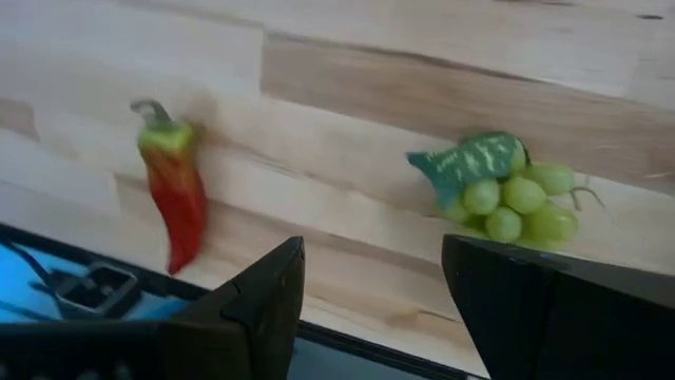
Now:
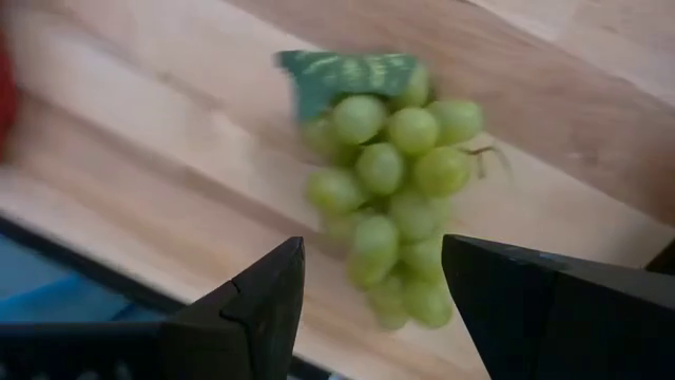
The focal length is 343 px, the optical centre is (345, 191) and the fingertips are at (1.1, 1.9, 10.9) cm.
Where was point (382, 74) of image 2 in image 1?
[493, 159]
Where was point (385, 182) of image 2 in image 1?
[510, 235]
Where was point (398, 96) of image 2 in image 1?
[508, 174]
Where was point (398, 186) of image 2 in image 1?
[519, 235]
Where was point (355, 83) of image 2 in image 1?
[477, 173]
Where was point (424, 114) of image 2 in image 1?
[531, 184]
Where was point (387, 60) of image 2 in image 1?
[493, 148]
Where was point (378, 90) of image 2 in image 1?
[495, 174]
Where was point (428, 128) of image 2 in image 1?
[537, 196]
